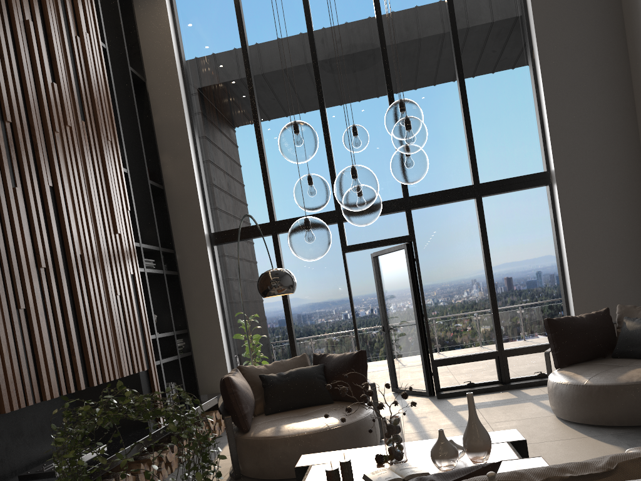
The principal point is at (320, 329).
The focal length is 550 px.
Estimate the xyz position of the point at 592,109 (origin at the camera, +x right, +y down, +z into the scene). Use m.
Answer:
(3.11, -2.51, 6.27)

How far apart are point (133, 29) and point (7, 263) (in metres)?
4.62

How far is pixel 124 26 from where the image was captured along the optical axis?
6.90 metres

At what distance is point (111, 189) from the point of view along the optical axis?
17.1 feet

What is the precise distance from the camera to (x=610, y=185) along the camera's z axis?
6296 millimetres

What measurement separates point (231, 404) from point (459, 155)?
426 cm

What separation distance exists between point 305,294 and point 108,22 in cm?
396

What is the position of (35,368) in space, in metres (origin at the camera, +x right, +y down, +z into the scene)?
(-1.98, 0.27, 3.81)

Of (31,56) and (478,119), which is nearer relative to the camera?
(31,56)

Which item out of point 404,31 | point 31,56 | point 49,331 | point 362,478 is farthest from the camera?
point 404,31

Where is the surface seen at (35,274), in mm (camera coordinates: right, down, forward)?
(-2039, -394, 3918)

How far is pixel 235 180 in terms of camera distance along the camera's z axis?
715 centimetres

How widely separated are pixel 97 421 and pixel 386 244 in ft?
19.6

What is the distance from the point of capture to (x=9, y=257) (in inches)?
146

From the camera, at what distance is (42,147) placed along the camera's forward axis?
14.0 feet

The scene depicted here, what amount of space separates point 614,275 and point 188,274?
5.14 metres

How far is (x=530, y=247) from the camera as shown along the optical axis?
264 inches

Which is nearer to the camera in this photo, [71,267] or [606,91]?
[71,267]

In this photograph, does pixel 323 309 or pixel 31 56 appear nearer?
pixel 31 56

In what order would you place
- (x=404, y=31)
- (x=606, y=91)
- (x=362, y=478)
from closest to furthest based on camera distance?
(x=362, y=478) → (x=606, y=91) → (x=404, y=31)

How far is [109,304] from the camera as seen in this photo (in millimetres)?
4894

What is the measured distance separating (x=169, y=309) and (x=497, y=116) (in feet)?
15.1

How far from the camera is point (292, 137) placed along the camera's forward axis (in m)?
3.10
